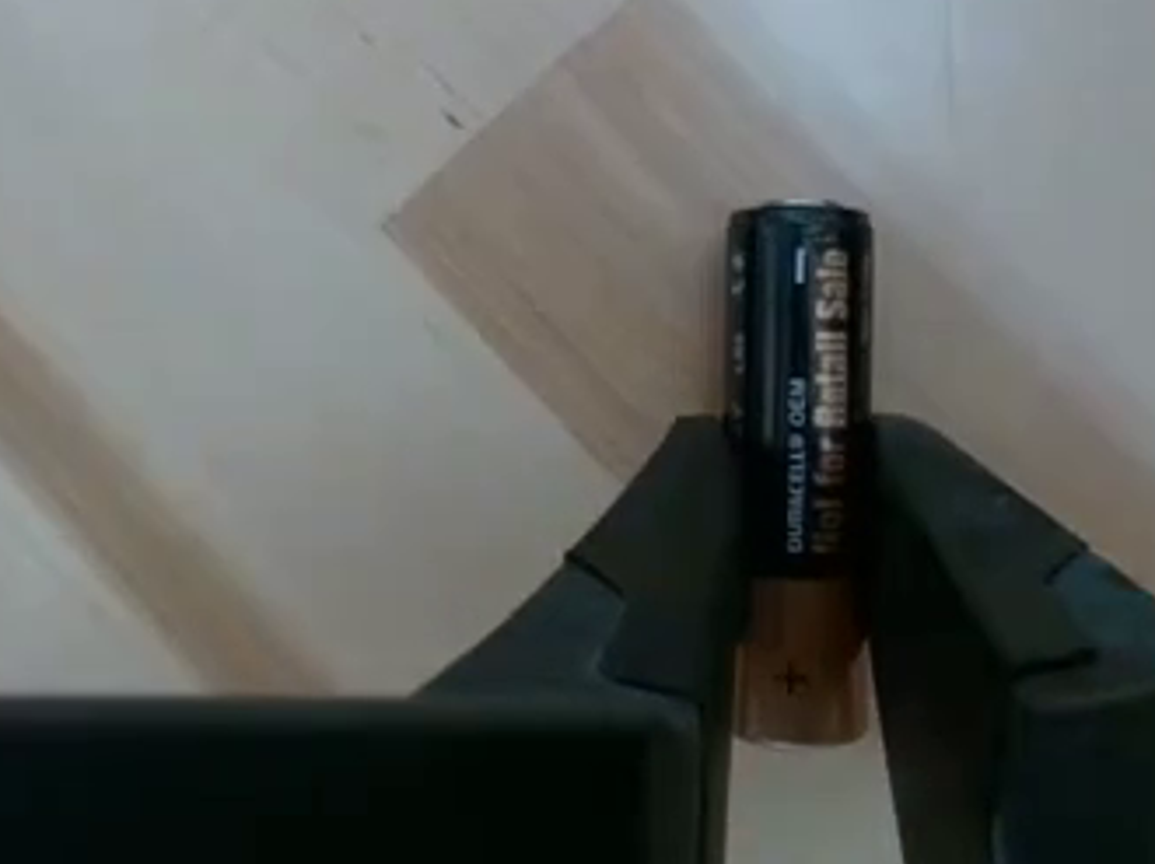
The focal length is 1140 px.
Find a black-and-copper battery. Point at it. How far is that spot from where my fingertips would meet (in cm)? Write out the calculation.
Where the fingertips would meet: at (773, 467), depth ≈ 10.9 cm
Black-and-copper battery: at (799, 246), depth ≈ 10.2 cm
Ahead = object depth − fingertip depth = 10.2 − 10.9 = -0.7 cm
Right of the fingertips ≈ 0.2 cm
Down from the fingertips ≈ -2.1 cm
Straight-line distance = √(ahead² + right² + down²) = √((-0.7)² + 0.2² + (-2.1)²) = 2.2 cm
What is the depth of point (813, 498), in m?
0.099
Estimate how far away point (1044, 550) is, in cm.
7.6
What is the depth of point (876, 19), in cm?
11.7
